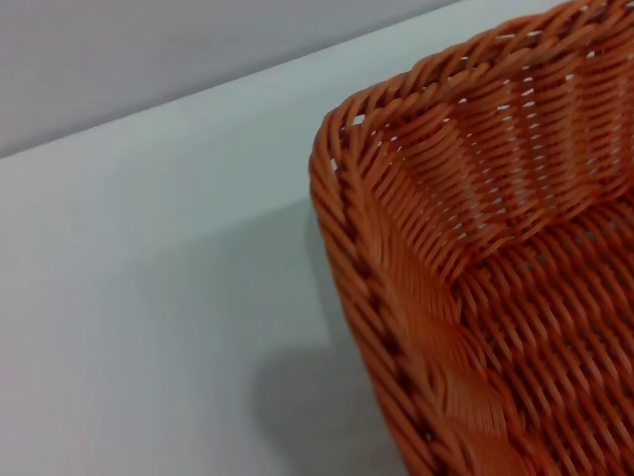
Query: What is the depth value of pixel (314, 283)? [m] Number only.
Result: 0.366
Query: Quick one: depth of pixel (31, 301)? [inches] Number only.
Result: 15.0
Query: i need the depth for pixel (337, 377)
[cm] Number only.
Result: 34.0
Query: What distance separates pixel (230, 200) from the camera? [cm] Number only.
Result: 39.4
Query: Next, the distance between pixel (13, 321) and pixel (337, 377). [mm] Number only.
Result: 190
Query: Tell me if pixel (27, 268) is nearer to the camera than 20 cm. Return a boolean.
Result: false
